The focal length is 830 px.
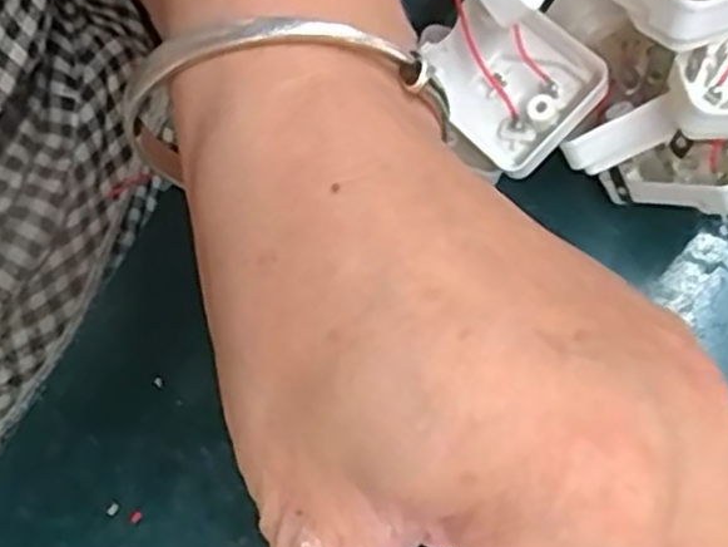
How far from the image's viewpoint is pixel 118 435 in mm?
248

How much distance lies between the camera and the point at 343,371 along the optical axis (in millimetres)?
118

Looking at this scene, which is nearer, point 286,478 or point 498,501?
point 498,501

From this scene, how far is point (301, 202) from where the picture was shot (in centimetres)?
12.9

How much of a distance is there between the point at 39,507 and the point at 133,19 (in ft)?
0.673

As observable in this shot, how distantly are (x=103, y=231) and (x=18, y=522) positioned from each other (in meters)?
0.121

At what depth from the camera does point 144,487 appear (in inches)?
9.58

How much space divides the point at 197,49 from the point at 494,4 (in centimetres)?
9.7

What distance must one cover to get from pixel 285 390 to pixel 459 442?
0.029 metres

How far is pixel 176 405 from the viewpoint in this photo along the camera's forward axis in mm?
250

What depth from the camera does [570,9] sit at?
24.0 cm

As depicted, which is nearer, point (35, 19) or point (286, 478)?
point (286, 478)

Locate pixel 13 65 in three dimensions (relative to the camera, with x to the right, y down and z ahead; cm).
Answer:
(-10.5, -6.1, 25.3)

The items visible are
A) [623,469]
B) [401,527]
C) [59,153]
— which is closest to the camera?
[623,469]

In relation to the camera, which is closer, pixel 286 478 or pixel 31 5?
pixel 286 478

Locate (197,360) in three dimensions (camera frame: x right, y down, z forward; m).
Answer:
(-0.051, 0.027, 0.253)

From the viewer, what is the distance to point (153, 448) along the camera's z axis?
9.73 inches

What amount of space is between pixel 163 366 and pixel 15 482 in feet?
0.179

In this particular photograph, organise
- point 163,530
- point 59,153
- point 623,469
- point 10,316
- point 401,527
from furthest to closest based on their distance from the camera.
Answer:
point 59,153, point 10,316, point 163,530, point 401,527, point 623,469

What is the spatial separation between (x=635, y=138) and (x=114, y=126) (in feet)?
0.631

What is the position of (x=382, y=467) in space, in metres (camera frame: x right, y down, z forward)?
(0.003, 0.028, 0.118)

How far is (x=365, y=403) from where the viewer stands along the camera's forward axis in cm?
11.7

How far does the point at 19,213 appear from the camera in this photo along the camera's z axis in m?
0.296
